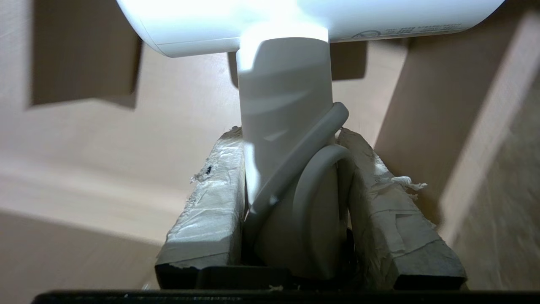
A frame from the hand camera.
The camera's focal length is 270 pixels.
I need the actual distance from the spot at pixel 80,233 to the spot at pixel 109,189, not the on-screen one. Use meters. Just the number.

0.059

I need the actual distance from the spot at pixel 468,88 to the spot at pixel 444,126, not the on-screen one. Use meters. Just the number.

0.025

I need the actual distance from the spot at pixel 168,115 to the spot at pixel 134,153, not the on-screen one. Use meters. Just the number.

0.052

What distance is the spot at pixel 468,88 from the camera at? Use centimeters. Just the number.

14.9

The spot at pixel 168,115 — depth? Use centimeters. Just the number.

25.6

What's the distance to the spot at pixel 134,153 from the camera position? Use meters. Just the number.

0.265

